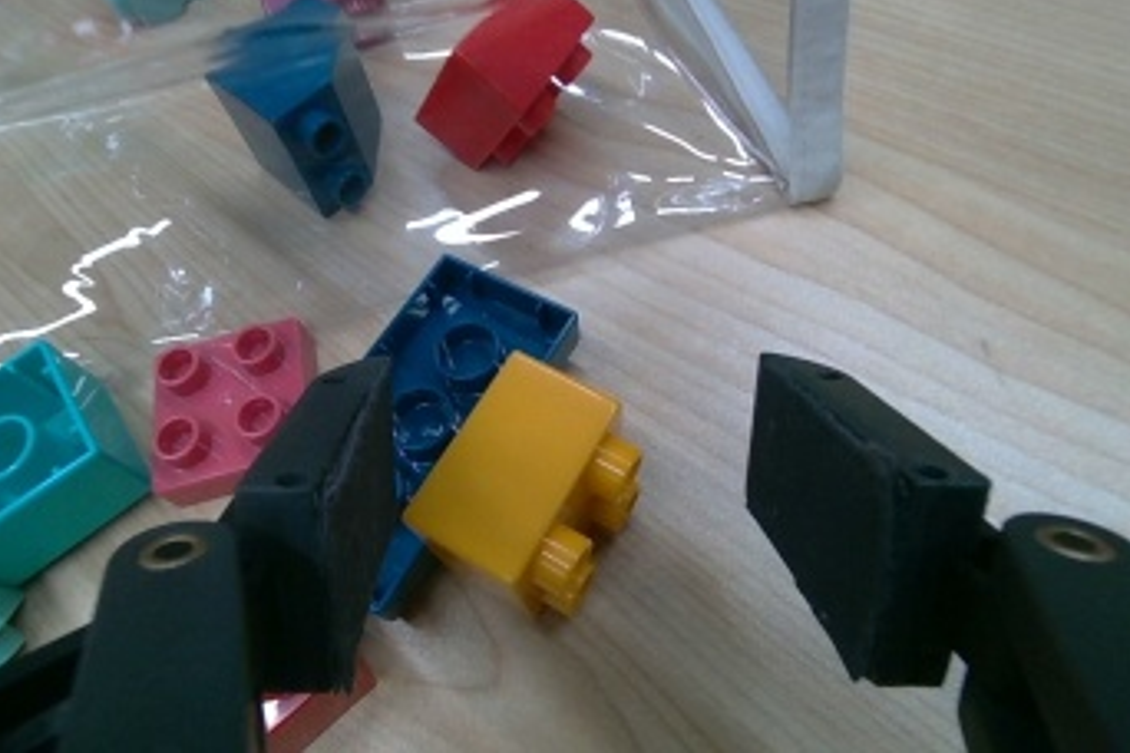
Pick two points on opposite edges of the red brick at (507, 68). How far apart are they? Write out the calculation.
True span ≈ 2.3 cm
Edge pixels: (465, 33), (554, 107)
Span in the image = √((554 − 465)² + (107 − 33)²) = 116 px
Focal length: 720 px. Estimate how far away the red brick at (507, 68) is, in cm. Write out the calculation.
Distance = focal length × true span ÷ span in the image = 720 × 2.3 ÷ 116 = 14.3 cm
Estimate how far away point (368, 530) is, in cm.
8.1
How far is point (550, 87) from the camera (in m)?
0.15
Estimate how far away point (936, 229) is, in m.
0.15
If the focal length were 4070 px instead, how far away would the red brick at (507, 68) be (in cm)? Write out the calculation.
Distance = focal length × true span ÷ span in the image = 4070 × 2.3 ÷ 116 = 80.7 cm
